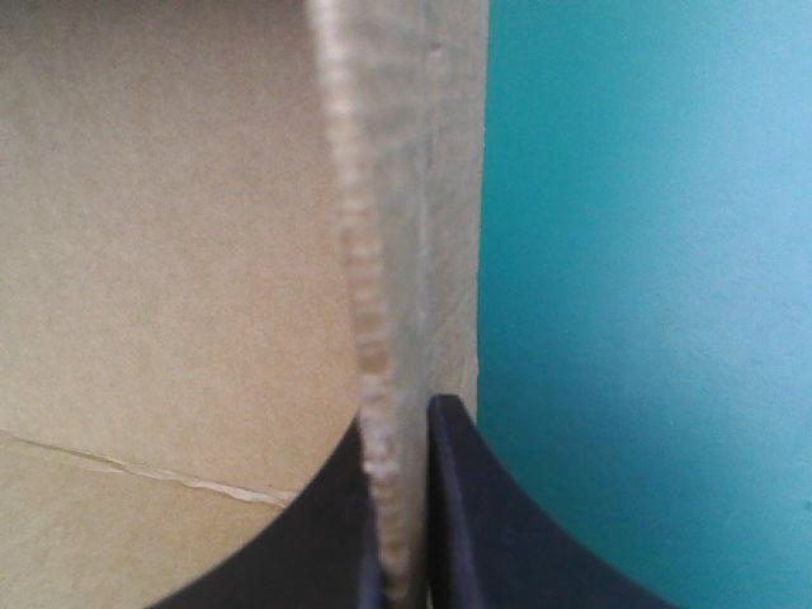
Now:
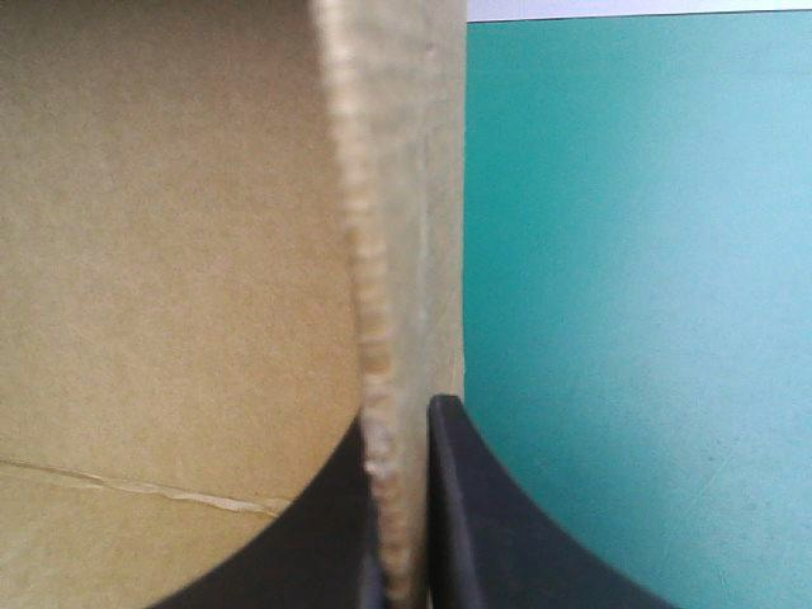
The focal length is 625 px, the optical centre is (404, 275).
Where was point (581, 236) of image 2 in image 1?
[560, 150]
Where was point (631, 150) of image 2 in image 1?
[604, 69]
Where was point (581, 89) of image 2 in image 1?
[562, 18]
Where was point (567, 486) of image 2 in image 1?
[546, 359]
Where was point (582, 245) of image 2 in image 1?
[561, 158]
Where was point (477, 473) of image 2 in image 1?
on the gripper
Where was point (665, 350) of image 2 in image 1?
[629, 241]
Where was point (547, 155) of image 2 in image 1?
[532, 82]
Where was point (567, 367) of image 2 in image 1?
[547, 263]
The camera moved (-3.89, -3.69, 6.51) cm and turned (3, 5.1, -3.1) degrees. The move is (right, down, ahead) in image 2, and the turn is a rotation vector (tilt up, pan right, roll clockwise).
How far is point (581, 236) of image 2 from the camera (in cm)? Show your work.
Match in image 1: (560, 150)
Lens distortion: small
With the camera's turn undone = (560, 150) rotated by (-3, -5.1, 3.1) degrees = (506, 193)
Disparity in x = 506 − 581 = -75 px
Pixels from centre = 506 − 404 = 102 px
Depth = (focal length × move right − pixels from centre × move ahead) ÷ disparity = (625 × (-3.89) − 102 × 6.51) ÷ (-75) = (-2431.25 − 664.02) ÷ (-75) = -3095.27 ÷ (-75) = 41.3 cm
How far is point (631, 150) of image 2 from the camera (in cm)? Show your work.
Match in image 1: (604, 69)
Lens distortion: small
With the camera's turn undone = (604, 69) rotated by (-3, -5.1, 3.1) degrees = (551, 118)
Disparity in x = 551 − 631 = -80 px
Pixels from centre = 551 − 404 = 147 px
Depth = (focal length × move right − pixels from centre × move ahead) ÷ disparity = (625 × (-3.89) − 147 × 6.51) ÷ (-80) = (-2431.25 − 956.97) ÷ (-80) = -3388.22 ÷ (-80) = 42.4 cm
